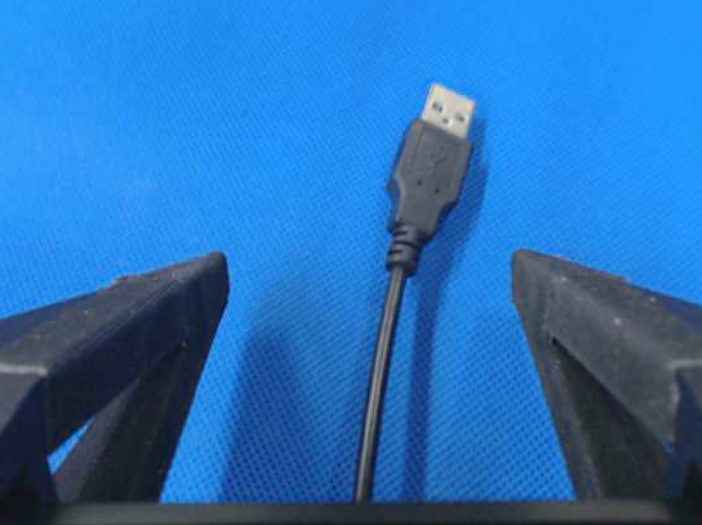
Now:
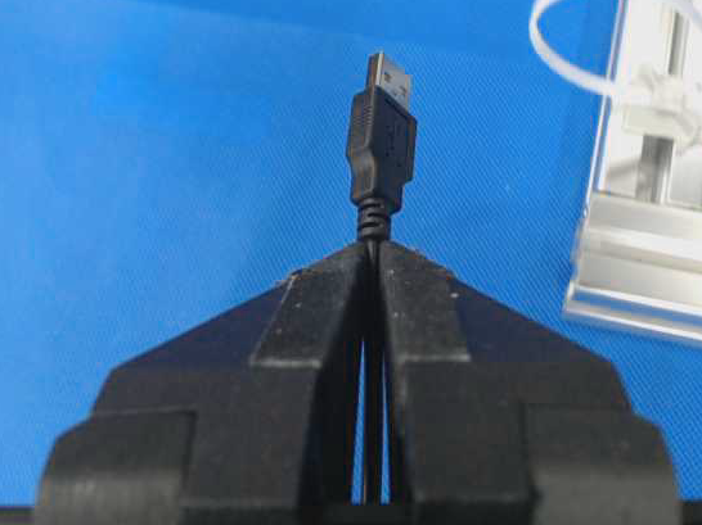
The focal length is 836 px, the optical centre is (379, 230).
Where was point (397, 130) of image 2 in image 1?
moved
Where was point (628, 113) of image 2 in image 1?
out of view
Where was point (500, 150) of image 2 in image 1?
out of view
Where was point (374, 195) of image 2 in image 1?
moved
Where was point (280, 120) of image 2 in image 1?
out of view
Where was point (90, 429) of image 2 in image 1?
on the gripper
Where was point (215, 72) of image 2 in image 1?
out of view
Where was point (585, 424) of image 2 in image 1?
on the gripper
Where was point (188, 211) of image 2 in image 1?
out of view
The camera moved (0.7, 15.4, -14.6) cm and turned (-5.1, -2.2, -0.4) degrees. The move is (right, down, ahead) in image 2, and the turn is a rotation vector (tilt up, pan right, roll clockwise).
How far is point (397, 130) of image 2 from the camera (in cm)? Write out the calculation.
In image 1: it moved, so can't triangulate
Estimated depth ~ 17.1 cm
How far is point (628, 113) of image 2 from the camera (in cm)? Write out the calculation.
In image 1: out of view, so can't triangulate
Estimated depth ~ 23.7 cm
